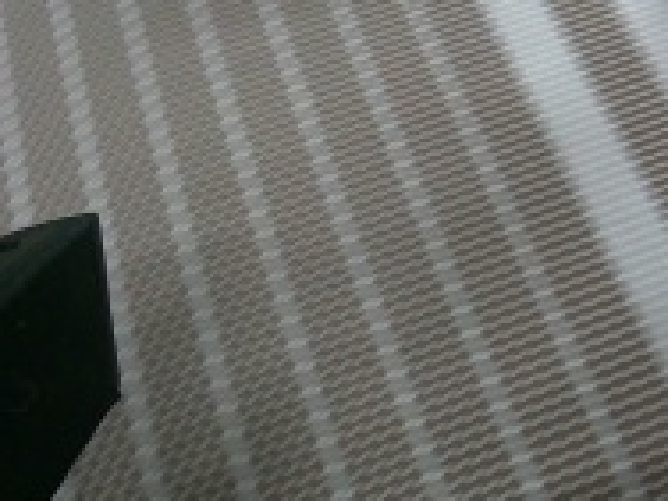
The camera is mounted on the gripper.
### camera to the spot at pixel (666, 76) distance pls
Options: 7.2 cm | 13.1 cm
13.1 cm

### Give me the direct distance from the spot at pixel (559, 264) to the spot at pixel (666, 76).
Options: 1.9 cm | 4.2 cm
4.2 cm

### What's the depth of the spot at pixel (126, 492) in this frame?
Options: 17.9 cm | 11.7 cm | 27.4 cm
11.7 cm

### How far away does the spot at pixel (339, 129) sit from the point where this was shot?
Options: 13.6 cm | 45.4 cm | 24.8 cm
13.6 cm

### Quick check: how far is the spot at pixel (204, 349) from the spot at pixel (339, 129)?
Options: 7.7 cm | 4.4 cm | 2.5 cm | 13.6 cm
4.4 cm

### How far into the scene is the spot at pixel (257, 456), counting from the camera?
Options: 22.2 cm | 6.0 cm | 11.6 cm
11.6 cm

### Could you check if the spot at pixel (115, 495) is closer to the camera than 20 cm?
Options: Yes | No
Yes

